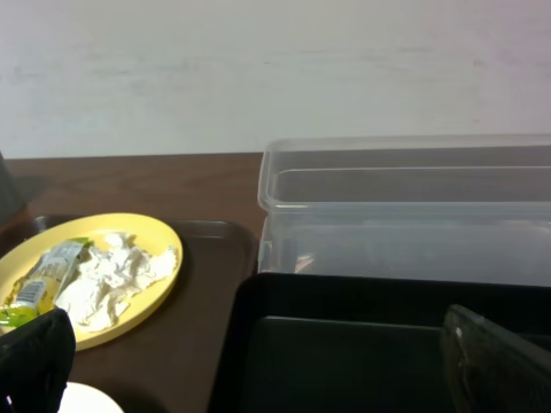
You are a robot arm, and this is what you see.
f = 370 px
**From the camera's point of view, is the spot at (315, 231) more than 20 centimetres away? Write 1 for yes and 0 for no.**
1

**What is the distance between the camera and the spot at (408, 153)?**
37.9 centimetres.

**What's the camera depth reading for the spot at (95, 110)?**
58.5 centimetres.

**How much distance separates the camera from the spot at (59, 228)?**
39.4 centimetres.

